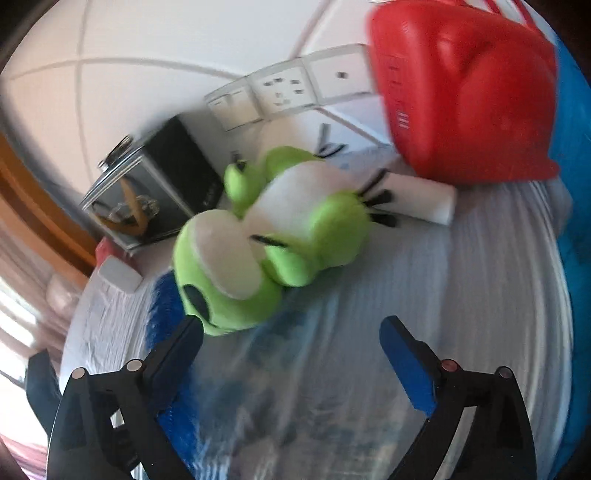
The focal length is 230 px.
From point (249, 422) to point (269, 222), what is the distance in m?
0.19

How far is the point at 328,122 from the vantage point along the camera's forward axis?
0.31 metres

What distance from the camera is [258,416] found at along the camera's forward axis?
0.573ft

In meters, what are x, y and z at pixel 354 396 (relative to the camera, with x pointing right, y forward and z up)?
(0.054, 0.160, -0.123)

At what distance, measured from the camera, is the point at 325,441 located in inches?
5.65

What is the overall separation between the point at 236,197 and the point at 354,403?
0.721 ft

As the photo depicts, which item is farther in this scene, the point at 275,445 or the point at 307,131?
the point at 307,131

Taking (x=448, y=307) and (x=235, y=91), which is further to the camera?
(x=235, y=91)

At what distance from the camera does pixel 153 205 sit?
0.32m

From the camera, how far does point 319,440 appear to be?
0.14m

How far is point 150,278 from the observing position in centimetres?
35.3

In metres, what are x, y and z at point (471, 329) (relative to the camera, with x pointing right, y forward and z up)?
(0.162, 0.148, -0.070)

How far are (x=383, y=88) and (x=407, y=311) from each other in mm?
249

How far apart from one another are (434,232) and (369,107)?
0.684 ft

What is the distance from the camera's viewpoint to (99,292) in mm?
423

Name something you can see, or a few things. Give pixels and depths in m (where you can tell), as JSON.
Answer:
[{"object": "sheet", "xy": [462, 295], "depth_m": 0.168}, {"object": "green plush toy", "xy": [259, 240]}]

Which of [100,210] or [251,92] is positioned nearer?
[251,92]

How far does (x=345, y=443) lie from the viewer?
137mm
